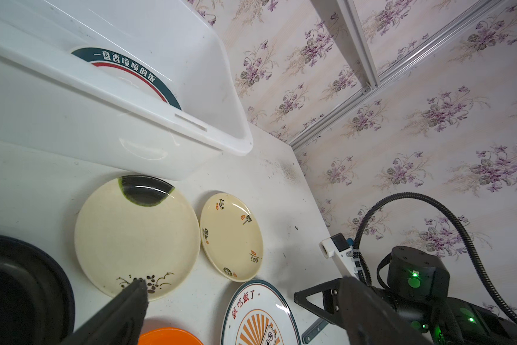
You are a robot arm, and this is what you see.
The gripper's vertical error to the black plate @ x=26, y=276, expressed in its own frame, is 2.3 inches down.
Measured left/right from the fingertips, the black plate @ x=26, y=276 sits 7.2 inches to the left.
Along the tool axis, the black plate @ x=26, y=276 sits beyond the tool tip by 2.1 inches.
